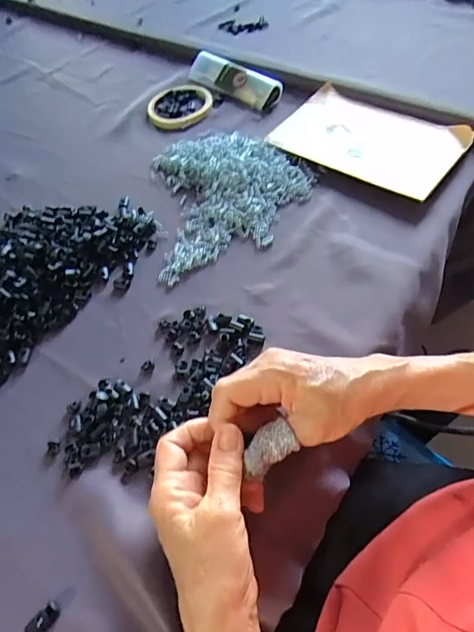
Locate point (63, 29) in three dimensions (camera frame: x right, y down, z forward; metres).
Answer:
(-0.332, -0.548, 0.825)

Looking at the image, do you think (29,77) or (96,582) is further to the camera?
(29,77)

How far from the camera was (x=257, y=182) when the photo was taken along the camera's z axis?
0.492 meters

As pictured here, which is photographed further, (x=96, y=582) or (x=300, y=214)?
(x=300, y=214)

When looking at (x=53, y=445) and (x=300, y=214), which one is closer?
(x=53, y=445)

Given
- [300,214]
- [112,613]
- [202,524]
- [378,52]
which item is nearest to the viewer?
[202,524]

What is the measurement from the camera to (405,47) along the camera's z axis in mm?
678

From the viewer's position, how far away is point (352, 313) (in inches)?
15.83

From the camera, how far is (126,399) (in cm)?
35.1

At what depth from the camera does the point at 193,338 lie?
38.4cm

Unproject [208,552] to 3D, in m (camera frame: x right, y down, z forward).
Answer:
(-0.015, 0.126, 0.230)

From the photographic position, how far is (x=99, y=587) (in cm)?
27.9

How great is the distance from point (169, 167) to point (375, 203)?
252 mm

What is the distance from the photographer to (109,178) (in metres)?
0.551

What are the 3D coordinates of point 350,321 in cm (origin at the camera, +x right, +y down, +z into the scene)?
(10.5, 0.5, 39.8)

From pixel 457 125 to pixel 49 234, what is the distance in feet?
1.608

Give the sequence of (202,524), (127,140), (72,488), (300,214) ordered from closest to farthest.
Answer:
1. (202,524)
2. (72,488)
3. (300,214)
4. (127,140)

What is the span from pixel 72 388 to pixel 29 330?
0.247 ft

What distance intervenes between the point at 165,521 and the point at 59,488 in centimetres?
11.5

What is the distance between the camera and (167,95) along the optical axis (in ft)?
2.127

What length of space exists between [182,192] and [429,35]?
1.670ft

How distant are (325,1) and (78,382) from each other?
2.635 ft

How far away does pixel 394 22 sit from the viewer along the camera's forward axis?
2.360ft
